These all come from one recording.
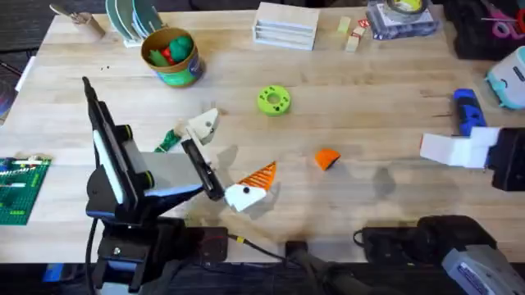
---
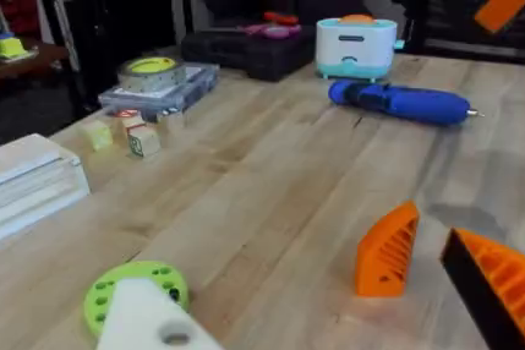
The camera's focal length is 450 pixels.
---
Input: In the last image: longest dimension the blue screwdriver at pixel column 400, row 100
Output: 0.208 meters
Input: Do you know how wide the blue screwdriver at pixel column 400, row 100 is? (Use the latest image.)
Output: 0.045 meters
